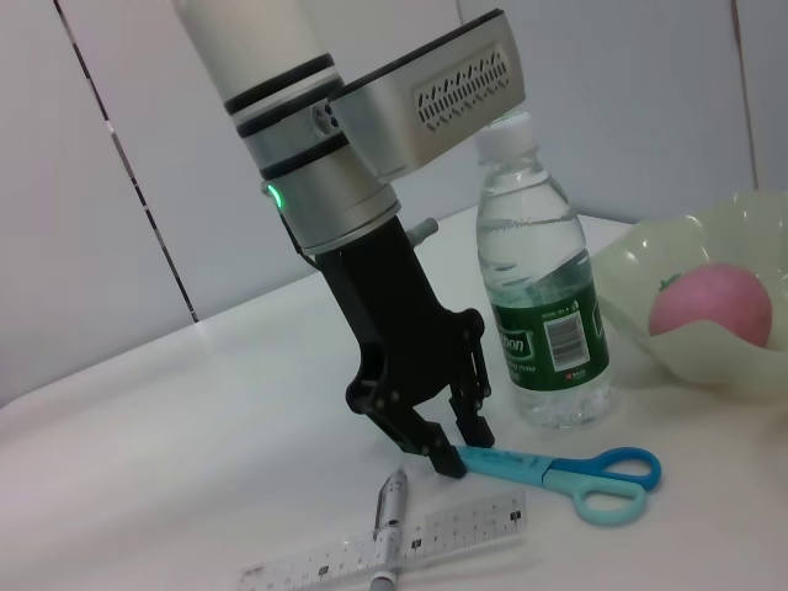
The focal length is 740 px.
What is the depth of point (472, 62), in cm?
30.5
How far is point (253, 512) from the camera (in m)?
0.451
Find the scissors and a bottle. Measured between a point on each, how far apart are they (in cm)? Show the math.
Scissors: at (575, 479), depth ~ 38.5 cm
Bottle: at (534, 261), depth ~ 38.7 cm
Difference across the image ~ 11.4 cm
Depth difference = 38.7 - 38.5 = 0.2 cm
Distance = sqrt(difference across the image**2 + depth difference**2) = sqrt(11.4**2 + 0.2**2) = 11.4 cm
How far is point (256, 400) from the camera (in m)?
0.596
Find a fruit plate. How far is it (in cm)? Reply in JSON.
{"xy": [743, 233], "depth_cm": 52.3}
